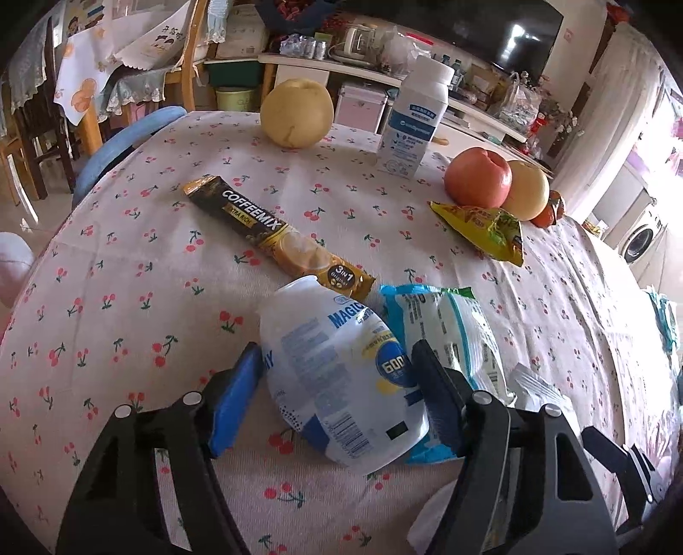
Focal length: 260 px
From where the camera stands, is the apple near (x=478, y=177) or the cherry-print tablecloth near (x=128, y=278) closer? The nearer one is the cherry-print tablecloth.
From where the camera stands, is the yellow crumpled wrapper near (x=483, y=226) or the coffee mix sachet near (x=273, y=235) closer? The nearer one is the coffee mix sachet.
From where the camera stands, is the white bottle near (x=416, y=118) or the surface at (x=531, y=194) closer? The nearer one is the white bottle near (x=416, y=118).
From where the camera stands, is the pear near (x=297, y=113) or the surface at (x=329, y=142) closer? The nearer one is the pear near (x=297, y=113).
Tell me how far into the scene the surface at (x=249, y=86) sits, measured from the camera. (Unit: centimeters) It's roughly 100.9 cm from the lens.
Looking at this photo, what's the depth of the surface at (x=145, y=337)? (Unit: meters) It's about 0.112 m away.
